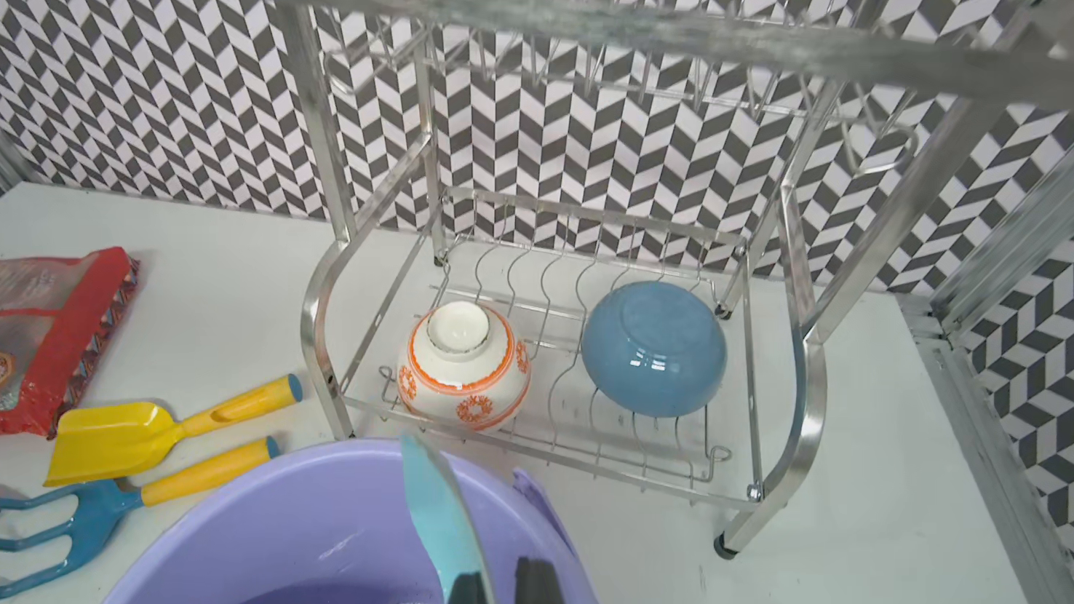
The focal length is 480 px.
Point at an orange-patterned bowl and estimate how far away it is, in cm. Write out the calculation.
Location: (463, 364)
Endpoints: (404, 348), (529, 379)
Apparent span = sqrt((529 - 404)**2 + (379 - 348)**2) = 129 px
Real span ~ 9.8 cm
Distance = focal length * real span / apparent span = 480 * 9.8 / 129 = 36.5 cm
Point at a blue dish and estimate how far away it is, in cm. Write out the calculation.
Location: (653, 336)
Endpoints: (634, 411), (675, 286)
Apparent span = sqrt((675 - 634)**2 + (411 - 286)**2) = 132 px
Real span ~ 9.9 cm
Distance = focal length * real span / apparent span = 480 * 9.9 / 132 = 36.0 cm
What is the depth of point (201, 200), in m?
0.64
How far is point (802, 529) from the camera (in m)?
0.38
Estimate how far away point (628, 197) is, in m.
0.52
